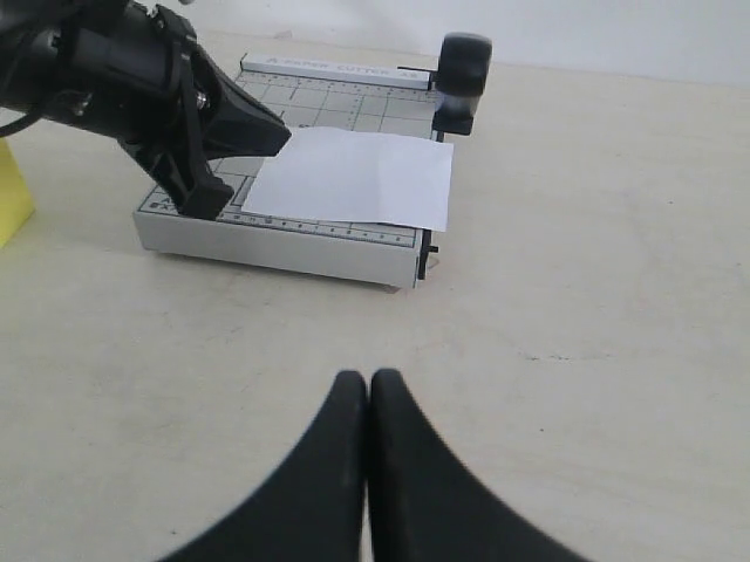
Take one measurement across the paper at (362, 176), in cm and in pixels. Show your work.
Actual size ≈ 13.0 cm
Opposite edges: (260, 168), (450, 184)
Size in pixels = √((450 - 260)² + (184 - 168)²) = 191 px
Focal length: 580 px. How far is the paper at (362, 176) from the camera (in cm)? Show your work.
Depth = focal length · actual size / size in pixels = 580 · 13.0 / 191 = 39.5 cm
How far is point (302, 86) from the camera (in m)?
0.488
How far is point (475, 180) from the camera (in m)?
0.459
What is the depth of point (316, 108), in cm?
46.3
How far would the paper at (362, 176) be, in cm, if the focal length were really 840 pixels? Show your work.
Depth = focal length · actual size / size in pixels = 840 · 13.0 / 191 = 57.2 cm
